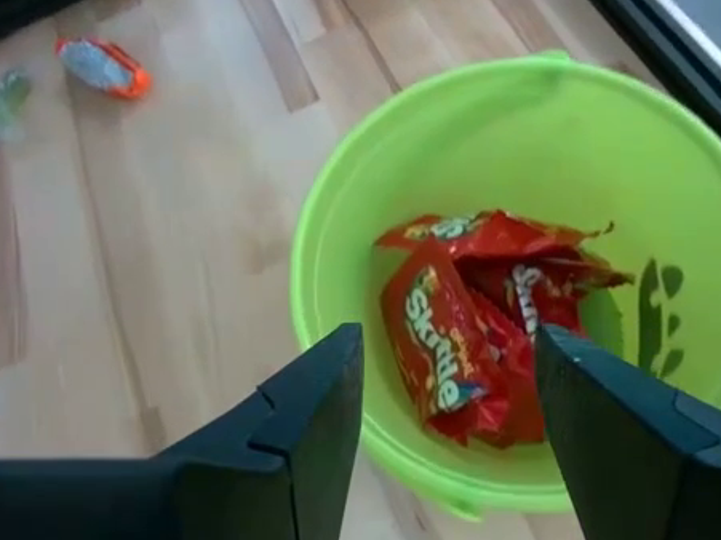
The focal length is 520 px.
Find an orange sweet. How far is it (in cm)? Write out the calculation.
Location: (101, 66)
Endpoints: (56, 42), (149, 88)
Size in pixels = √((149 − 56)² + (88 − 42)²) = 104 px
True size ≈ 7.6 cm
Depth = focal length × true size ÷ size in pixels = 520 × 7.6 ÷ 104 = 38.0 cm
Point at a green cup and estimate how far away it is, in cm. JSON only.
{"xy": [368, 189], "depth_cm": 20.1}
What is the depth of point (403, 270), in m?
0.213
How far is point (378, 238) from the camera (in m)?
0.218
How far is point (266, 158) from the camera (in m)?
0.330
